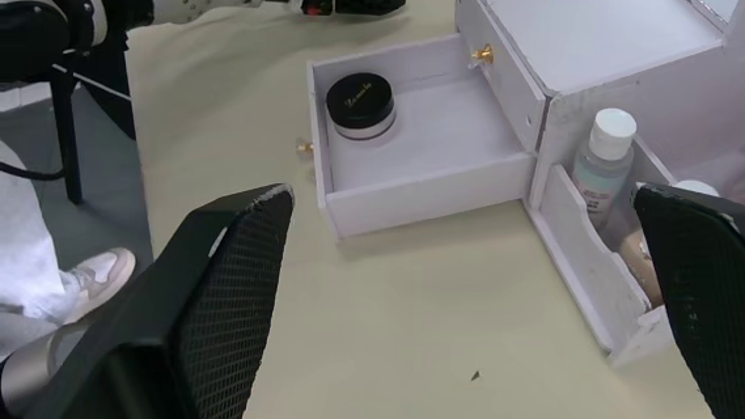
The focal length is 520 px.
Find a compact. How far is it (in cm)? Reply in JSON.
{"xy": [359, 102], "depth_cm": 40.0}
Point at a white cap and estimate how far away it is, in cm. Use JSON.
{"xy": [616, 126], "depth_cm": 27.4}
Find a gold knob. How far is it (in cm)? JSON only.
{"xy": [487, 54], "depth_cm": 34.6}
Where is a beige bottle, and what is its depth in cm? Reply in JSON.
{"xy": [633, 250], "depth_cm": 28.2}
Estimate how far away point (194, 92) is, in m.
0.46
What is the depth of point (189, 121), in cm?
43.7
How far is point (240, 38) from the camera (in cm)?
51.2
